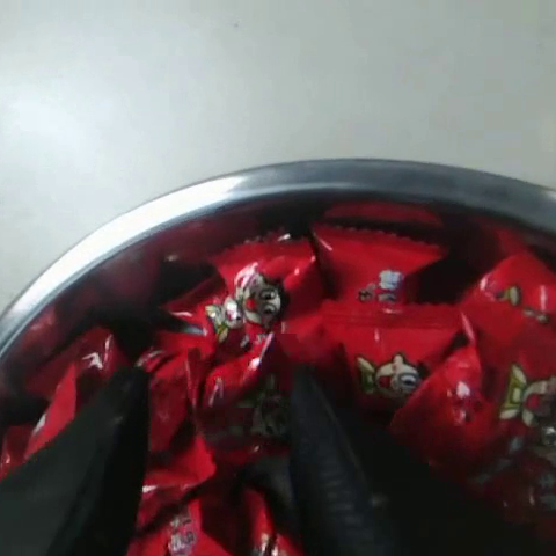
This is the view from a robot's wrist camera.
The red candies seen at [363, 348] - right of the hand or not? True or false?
true

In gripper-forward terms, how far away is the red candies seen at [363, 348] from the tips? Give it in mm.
12

